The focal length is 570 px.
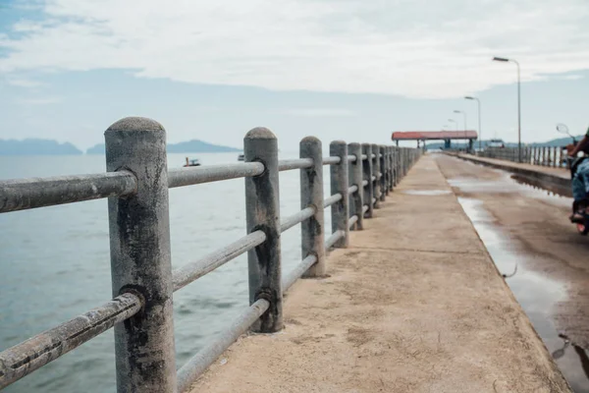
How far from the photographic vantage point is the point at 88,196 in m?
1.54

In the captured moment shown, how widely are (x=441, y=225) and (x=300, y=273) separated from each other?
402 cm

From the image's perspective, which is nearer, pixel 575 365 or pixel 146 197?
pixel 146 197

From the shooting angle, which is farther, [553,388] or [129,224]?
[553,388]

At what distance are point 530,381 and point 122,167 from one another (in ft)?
6.51

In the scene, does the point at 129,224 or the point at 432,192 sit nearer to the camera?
the point at 129,224

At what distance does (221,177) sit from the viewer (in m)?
2.50

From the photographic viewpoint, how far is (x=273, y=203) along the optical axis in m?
3.11

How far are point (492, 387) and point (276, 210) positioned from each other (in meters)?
1.38

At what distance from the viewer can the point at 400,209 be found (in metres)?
9.68

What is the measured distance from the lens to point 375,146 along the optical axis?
9773 mm

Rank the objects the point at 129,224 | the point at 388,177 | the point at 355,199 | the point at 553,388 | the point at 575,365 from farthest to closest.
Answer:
the point at 388,177 > the point at 355,199 > the point at 575,365 > the point at 553,388 > the point at 129,224

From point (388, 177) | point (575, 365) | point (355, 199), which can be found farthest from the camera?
point (388, 177)

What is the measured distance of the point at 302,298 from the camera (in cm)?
393

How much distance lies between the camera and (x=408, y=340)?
305 centimetres

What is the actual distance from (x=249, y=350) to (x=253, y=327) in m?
0.31

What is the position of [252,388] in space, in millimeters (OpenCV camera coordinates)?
(-179, 822, 2439)

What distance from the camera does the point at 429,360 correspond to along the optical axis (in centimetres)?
276

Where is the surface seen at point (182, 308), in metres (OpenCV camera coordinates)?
(-1.56, 1.55, 7.92)

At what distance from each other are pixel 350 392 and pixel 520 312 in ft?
5.54

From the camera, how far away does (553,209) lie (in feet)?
35.1

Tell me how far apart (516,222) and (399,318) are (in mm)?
6261

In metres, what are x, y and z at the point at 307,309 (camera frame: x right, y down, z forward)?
(0.08, 0.73, 3.64)
